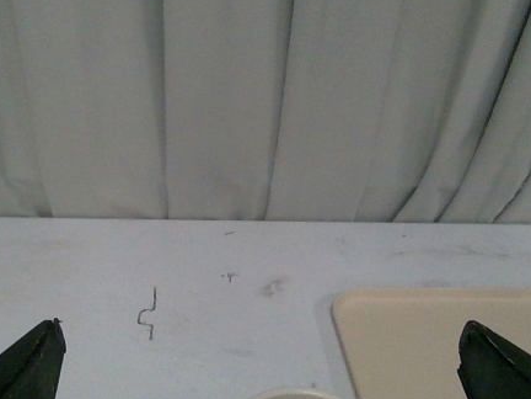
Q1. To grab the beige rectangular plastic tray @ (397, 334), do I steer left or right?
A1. right

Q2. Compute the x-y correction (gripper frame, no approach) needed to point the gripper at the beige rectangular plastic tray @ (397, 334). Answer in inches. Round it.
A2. 7 to the right / 10 down

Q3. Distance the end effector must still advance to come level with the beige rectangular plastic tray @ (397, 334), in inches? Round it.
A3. 10

